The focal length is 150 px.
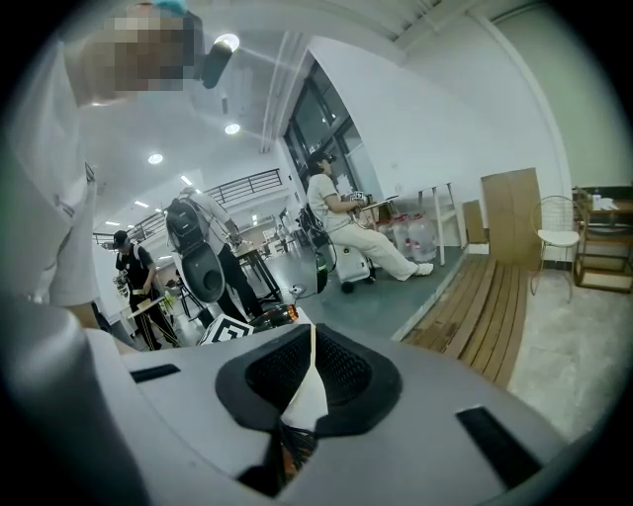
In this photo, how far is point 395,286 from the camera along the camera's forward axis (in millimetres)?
1283

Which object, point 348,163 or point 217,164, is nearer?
point 348,163

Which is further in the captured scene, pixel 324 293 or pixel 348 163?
pixel 348 163

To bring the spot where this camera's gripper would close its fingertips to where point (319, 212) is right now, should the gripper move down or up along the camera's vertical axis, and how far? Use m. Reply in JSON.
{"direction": "up", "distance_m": 0.386}

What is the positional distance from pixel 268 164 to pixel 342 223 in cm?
610.8

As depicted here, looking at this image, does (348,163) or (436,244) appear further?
(348,163)

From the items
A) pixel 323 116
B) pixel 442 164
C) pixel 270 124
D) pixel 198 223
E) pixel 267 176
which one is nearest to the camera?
pixel 198 223

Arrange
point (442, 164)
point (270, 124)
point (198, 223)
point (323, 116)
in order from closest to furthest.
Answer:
point (198, 223) < point (442, 164) < point (323, 116) < point (270, 124)

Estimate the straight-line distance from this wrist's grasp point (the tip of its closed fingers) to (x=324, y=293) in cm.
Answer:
167.6

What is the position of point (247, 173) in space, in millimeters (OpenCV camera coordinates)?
(-2800, -3201, 5489)

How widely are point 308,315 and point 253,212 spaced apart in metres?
5.604

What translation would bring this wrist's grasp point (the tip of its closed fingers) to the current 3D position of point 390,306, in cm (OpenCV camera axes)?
(60.0, 39.5, 96.2)

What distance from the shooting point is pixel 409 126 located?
1.409m

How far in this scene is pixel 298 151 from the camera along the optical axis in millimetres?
4886

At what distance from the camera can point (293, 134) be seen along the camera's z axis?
4.636 m

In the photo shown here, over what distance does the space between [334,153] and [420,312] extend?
3.771m

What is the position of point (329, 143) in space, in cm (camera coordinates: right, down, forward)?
(36.8, -269.1, 328.4)

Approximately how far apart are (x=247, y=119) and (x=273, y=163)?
2172 mm

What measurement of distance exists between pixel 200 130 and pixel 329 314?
626.8 cm

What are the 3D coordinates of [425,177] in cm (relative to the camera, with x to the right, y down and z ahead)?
(144.1, -95.4, 157.1)

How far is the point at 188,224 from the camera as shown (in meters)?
1.049

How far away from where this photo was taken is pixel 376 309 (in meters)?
1.108

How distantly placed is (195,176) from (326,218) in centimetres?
654.8

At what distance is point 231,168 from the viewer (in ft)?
17.124

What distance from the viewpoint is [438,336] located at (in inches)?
28.11

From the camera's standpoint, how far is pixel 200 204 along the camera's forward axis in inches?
43.79

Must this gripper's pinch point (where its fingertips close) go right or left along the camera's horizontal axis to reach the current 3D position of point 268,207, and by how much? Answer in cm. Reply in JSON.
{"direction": "left", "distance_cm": 198.5}
